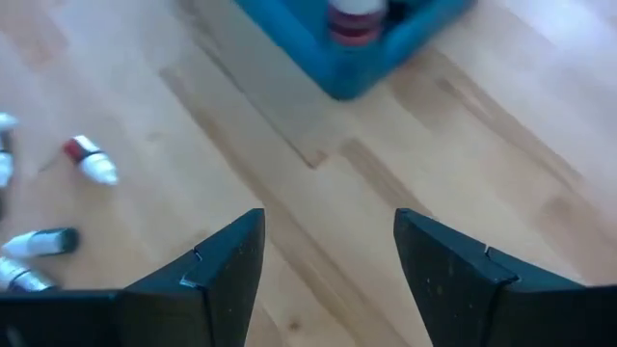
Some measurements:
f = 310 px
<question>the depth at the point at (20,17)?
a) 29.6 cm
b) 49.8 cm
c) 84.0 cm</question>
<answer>a</answer>
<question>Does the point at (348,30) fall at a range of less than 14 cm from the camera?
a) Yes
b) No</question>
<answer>b</answer>
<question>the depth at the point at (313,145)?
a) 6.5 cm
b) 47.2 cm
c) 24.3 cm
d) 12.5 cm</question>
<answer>c</answer>
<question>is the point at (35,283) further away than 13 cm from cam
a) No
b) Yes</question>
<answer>b</answer>
